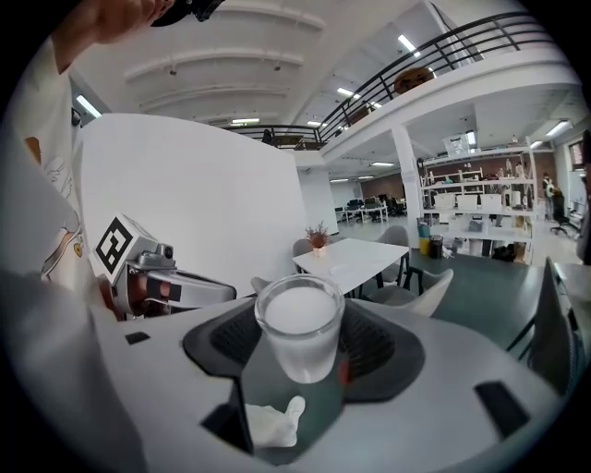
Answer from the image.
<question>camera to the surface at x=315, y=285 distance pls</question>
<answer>9.7 centimeters</answer>
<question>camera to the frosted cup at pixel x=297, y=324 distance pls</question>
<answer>8.0 centimeters</answer>
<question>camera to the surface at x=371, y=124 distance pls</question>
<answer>220.5 centimeters</answer>
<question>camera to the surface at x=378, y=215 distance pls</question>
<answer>584.6 centimeters</answer>
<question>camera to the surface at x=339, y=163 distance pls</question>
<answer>461.6 centimeters</answer>
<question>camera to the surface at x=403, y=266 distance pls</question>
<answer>104.4 centimeters</answer>
